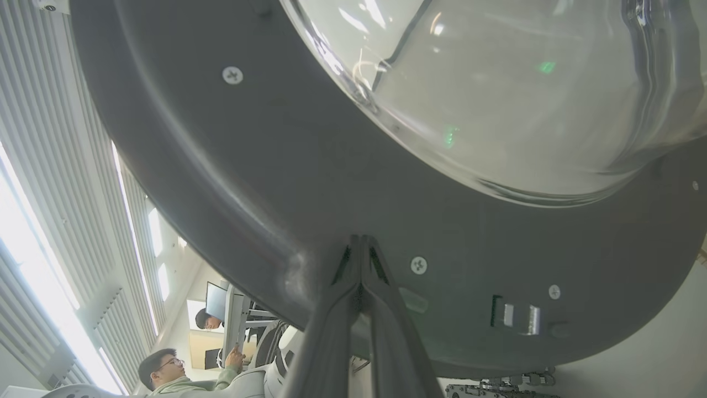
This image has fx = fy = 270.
Question: depth from camera for the spot at 621,361
Roughly is fine.
Answer: Depth: 17 inches.

Question: I want to know how far the spot at 617,383 is from the camera. Roughly is fine.
Answer: Around 16 inches.

